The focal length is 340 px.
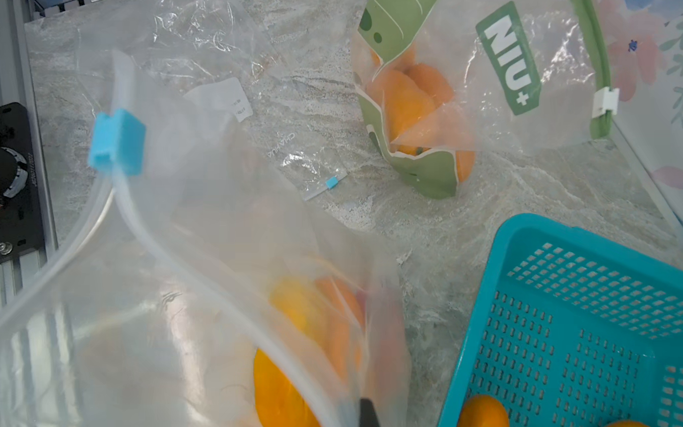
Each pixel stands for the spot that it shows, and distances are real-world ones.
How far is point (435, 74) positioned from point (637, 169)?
1.214 ft

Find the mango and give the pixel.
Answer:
(284,392)

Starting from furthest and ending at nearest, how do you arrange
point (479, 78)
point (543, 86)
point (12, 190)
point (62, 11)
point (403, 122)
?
point (62, 11)
point (12, 190)
point (403, 122)
point (479, 78)
point (543, 86)

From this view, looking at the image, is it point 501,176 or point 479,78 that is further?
point 501,176

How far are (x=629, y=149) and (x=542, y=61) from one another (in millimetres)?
363

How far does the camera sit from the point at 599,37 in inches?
7.48

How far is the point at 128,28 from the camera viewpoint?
0.516 m

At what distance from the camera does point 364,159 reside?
443 mm

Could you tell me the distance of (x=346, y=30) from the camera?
506mm

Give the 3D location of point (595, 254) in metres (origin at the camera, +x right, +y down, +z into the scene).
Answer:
(0.238, 0.036, 0.302)

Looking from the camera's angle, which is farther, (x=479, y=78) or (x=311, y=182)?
(x=311, y=182)

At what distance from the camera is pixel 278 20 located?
0.515 metres

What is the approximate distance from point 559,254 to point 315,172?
11.36 inches

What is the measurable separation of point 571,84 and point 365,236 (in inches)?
9.99

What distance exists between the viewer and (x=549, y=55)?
20.4 centimetres

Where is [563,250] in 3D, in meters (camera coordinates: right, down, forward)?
(0.216, 0.034, 0.315)

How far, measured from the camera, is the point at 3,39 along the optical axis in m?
0.516

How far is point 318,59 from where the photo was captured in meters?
0.492
